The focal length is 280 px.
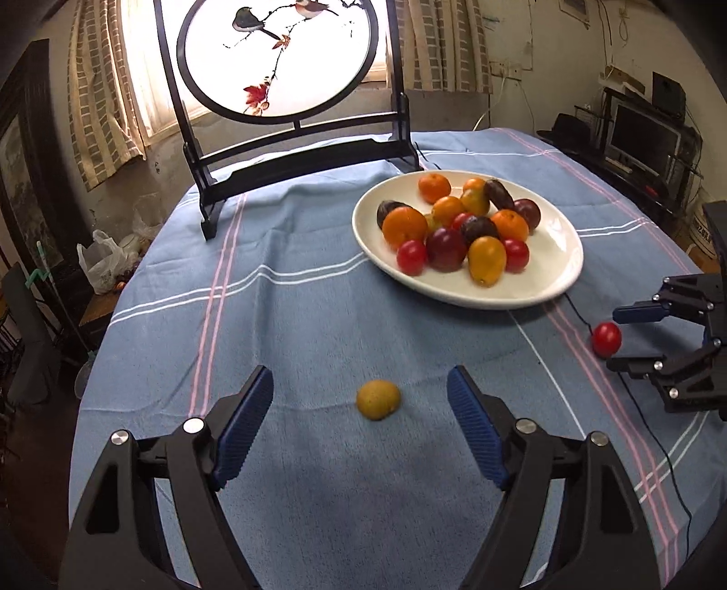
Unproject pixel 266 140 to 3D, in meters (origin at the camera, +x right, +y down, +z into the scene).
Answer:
(-0.143, -0.243, 0.364)

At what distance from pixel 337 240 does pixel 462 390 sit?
0.823 feet

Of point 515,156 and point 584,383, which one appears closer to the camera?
point 584,383

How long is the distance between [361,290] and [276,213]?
0.20 m

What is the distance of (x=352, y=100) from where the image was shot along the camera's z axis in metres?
0.90

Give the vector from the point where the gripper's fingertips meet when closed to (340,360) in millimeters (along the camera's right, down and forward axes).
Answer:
(-14, 11, 74)

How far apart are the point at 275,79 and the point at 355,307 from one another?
35.2 cm

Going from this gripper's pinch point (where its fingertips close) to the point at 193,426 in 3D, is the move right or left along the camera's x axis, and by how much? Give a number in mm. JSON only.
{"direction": "left", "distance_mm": 50}

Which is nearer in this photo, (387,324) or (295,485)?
(295,485)

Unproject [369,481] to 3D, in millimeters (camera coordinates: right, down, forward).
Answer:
(6, 109, 141)

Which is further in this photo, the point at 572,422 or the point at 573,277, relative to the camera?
the point at 573,277

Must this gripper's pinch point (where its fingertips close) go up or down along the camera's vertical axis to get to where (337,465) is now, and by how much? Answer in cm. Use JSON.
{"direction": "down", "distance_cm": 6.8}

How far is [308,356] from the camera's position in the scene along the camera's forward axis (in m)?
0.21

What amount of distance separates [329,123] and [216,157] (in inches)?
7.30

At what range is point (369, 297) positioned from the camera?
0.807 feet

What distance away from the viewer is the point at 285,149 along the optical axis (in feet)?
3.22

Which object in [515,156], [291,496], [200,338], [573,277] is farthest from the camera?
[515,156]

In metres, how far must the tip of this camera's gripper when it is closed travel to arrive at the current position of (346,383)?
0.07

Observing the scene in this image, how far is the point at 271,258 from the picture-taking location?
292mm

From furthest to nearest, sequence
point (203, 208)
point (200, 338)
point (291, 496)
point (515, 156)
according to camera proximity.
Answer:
point (515, 156) → point (203, 208) → point (200, 338) → point (291, 496)

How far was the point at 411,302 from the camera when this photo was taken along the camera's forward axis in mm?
237

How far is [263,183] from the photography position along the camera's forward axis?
1.329 ft

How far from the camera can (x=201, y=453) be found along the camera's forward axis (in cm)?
6.2

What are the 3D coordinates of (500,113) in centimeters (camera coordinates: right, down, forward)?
(64.1, -84.4, 94.4)

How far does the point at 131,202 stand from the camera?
899 mm

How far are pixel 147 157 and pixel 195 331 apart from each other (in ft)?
3.74

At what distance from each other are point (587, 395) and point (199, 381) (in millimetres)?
314
